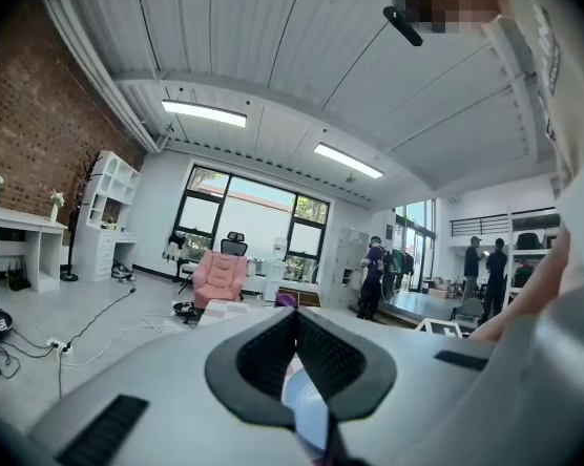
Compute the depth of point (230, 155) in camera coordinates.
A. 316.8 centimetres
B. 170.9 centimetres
A

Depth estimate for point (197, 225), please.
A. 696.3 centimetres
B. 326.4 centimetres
B

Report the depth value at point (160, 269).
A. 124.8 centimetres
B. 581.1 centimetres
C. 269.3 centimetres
C

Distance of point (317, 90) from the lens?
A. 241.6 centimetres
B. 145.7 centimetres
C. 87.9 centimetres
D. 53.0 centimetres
B

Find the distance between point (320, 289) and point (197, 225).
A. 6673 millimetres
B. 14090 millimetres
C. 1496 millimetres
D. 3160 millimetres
D

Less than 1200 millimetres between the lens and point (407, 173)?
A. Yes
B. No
B

